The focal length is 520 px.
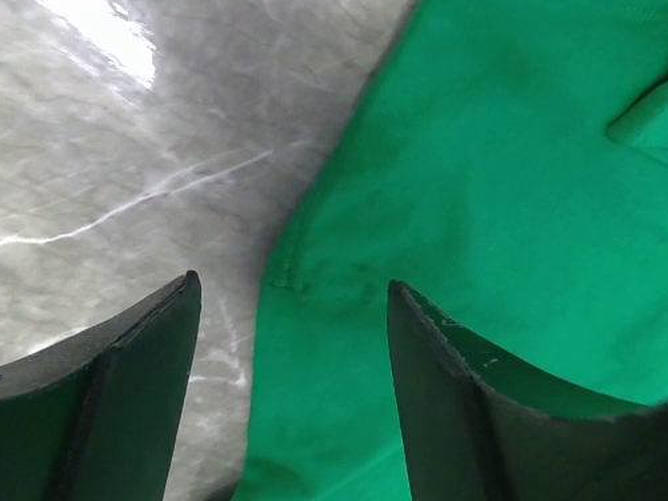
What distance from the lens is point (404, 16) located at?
0.496 ft

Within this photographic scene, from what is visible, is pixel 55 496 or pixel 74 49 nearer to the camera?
pixel 55 496

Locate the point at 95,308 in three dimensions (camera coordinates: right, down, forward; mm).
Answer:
(-88, 21, 190)

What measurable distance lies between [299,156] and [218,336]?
81 millimetres

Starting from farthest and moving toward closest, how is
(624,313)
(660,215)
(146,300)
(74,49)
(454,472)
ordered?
1. (624,313)
2. (660,215)
3. (74,49)
4. (146,300)
5. (454,472)

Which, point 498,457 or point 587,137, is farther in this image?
point 587,137

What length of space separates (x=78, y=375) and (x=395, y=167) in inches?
4.83

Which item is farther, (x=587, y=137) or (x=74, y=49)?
(x=587, y=137)

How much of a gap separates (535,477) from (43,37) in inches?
6.20

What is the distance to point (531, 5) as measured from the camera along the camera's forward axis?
153 mm

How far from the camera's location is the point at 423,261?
19.5 centimetres

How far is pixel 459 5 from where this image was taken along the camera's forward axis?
0.492 ft

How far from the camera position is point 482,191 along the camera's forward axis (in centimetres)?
18.2

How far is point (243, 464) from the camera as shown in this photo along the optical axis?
0.247 meters

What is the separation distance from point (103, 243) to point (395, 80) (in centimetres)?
11.2

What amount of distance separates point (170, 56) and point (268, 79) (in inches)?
1.16

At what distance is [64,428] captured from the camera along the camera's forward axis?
0.071 metres

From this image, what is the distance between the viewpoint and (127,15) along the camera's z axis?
140mm

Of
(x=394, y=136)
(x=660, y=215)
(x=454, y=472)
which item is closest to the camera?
(x=454, y=472)

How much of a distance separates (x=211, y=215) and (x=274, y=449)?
0.388 feet

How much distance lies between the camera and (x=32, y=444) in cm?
6.3

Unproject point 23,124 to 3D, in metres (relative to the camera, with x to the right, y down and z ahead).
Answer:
(-0.095, -0.038, 0.152)

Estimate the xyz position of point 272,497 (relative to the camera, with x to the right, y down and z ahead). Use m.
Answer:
(-0.029, 0.114, 0.244)
